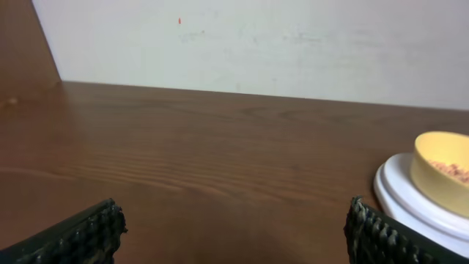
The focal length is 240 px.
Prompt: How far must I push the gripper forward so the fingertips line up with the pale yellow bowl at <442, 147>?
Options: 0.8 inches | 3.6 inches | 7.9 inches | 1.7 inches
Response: 7.9 inches

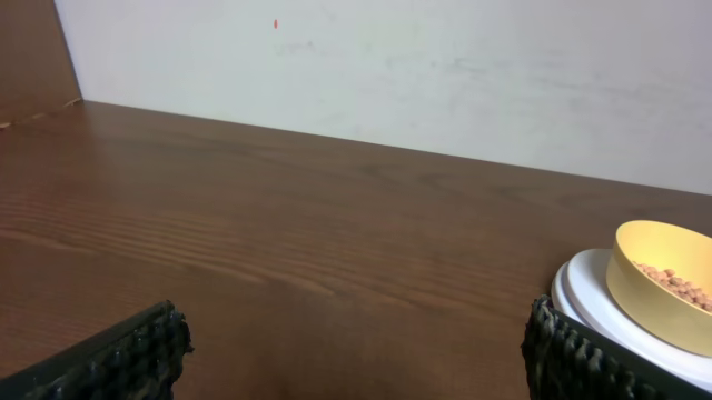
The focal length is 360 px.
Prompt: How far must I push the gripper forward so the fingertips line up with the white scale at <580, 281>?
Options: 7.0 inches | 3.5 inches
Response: 7.0 inches

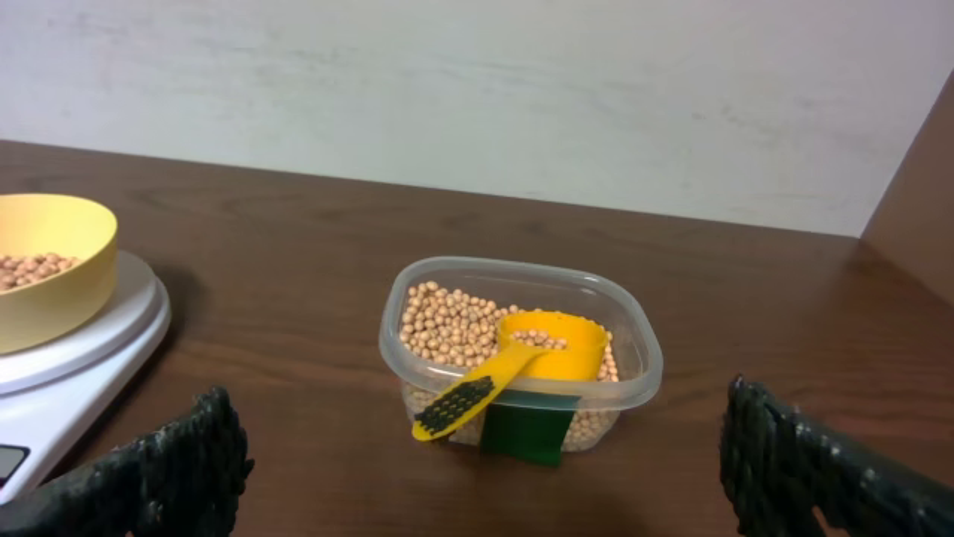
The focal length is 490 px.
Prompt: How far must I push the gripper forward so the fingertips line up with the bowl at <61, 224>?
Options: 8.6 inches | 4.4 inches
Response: 8.6 inches

